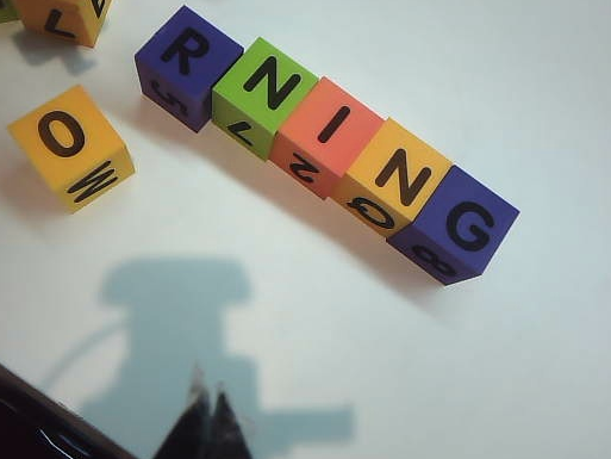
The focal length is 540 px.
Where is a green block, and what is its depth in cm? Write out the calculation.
Location: (267, 84)
Endpoints: (226, 73), (286, 116)
Size in pixels = √((286 - 226)² + (116 - 73)²) = 74 px
Real size ≈ 4.5 cm
Distance from the camera = focal length × real size / size in pixels = 540 × 4.5 / 74 = 32.8 cm
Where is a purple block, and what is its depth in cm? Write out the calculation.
Location: (454, 237)
Endpoints: (425, 205), (492, 255)
Size in pixels = √((492 - 425)² + (255 - 205)²) = 84 px
Real size ≈ 4.8 cm
Distance from the camera = focal length × real size / size in pixels = 540 × 4.8 / 84 = 30.9 cm
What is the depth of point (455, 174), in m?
0.322
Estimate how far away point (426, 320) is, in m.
0.365
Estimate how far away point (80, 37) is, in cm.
38.1
